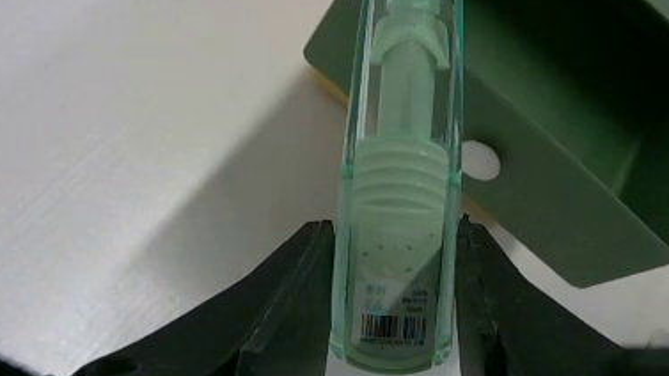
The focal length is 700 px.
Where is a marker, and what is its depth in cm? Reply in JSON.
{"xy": [400, 187], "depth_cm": 13.9}
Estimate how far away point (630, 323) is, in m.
0.558
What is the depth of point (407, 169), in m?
0.140
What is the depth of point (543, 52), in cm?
40.5
